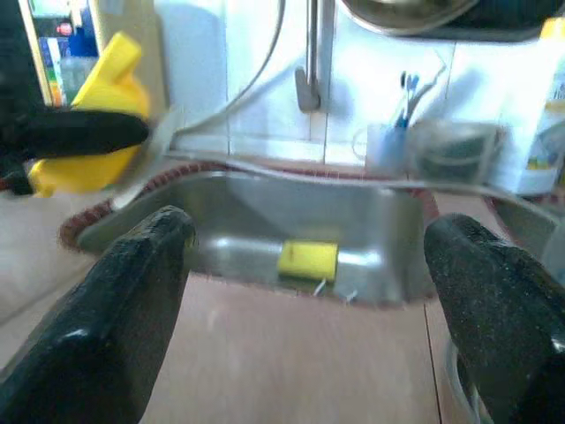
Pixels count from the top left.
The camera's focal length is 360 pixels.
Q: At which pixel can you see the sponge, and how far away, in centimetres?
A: (307, 261), 59.1 cm
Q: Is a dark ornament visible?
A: No.
